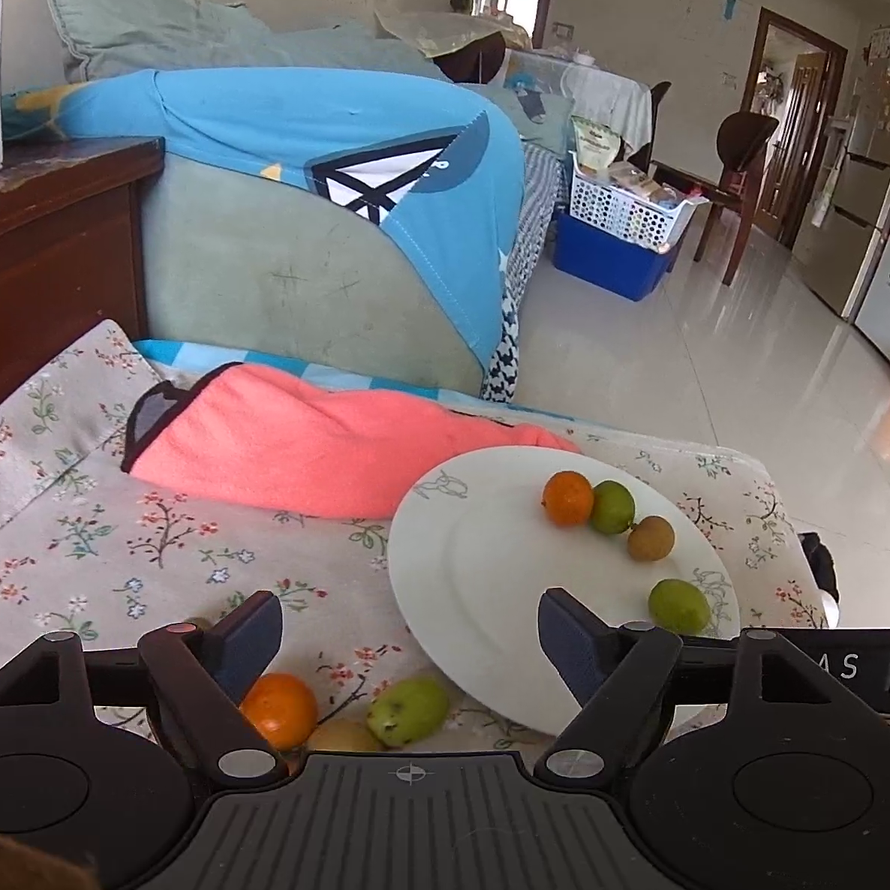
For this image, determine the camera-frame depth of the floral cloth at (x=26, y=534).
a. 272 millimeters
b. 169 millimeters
a
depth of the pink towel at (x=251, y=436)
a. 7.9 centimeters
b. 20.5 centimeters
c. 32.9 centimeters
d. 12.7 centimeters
c
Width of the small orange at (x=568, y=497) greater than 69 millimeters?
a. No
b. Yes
a
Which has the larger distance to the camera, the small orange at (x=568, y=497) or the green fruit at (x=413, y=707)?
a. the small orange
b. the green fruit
a
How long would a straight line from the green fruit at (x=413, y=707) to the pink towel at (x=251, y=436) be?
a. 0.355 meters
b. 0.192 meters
b
